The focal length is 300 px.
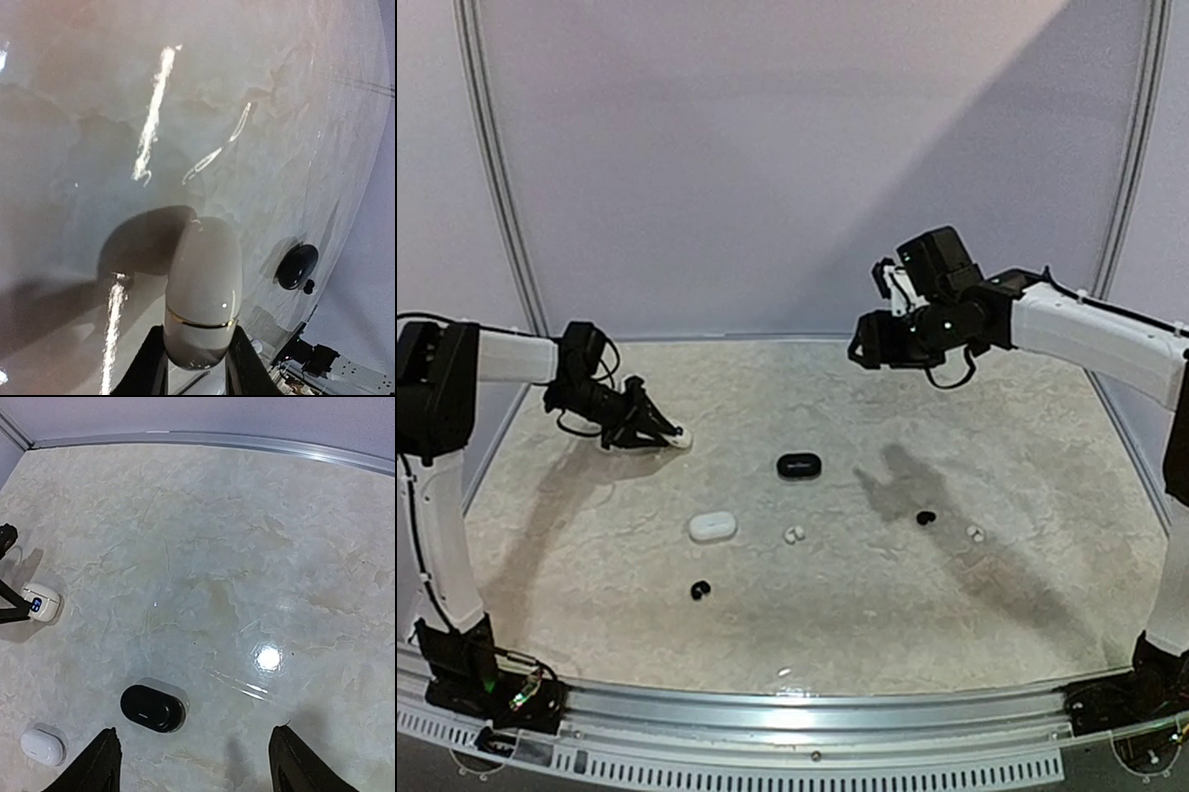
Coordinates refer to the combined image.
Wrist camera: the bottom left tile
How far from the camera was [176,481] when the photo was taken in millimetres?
383

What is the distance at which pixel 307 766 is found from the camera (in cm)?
6.6

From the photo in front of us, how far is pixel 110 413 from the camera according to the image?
0.430 metres

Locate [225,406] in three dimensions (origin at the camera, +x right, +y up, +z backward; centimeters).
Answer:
(3.9, 25.7, -35.0)

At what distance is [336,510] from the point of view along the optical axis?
30.6cm

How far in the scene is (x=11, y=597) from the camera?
0.323 meters

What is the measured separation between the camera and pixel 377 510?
291 mm

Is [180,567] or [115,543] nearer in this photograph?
[180,567]

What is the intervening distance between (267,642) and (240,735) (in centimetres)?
9.5

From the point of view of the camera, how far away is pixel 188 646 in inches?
12.04

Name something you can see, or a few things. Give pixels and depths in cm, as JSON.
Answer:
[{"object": "loose white case", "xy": [42, 746], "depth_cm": 29.2}, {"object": "black case", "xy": [153, 707], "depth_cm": 27.2}, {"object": "held white case", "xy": [42, 603], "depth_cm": 35.5}]

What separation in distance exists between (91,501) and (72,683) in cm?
26.8

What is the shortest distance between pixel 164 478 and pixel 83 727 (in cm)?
34.1

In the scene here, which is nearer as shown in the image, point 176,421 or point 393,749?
point 393,749

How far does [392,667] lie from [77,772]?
11.13 inches

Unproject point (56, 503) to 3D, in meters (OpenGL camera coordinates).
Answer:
(-0.238, 0.153, -0.448)

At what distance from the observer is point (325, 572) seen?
289mm

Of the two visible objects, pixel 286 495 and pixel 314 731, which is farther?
pixel 286 495
